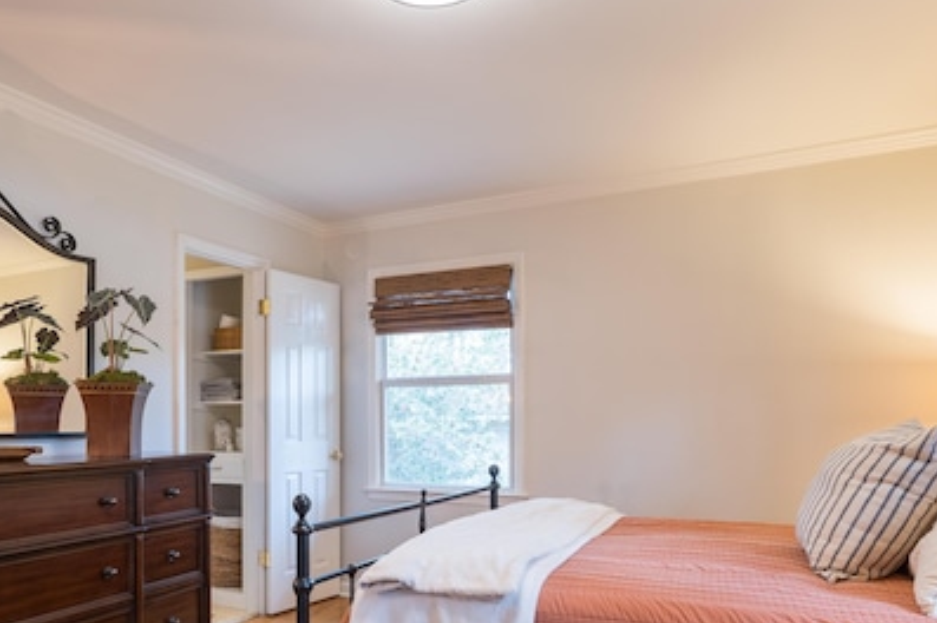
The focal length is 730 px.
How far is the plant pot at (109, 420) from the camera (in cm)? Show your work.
Edges: (114, 381), (114, 460)
True span ~ 30.2 cm
Apparent span = 460 - 381 = 79 px
Depth = focal length * true span / apparent span = 730 * 30.2 / 79 = 279.1 cm
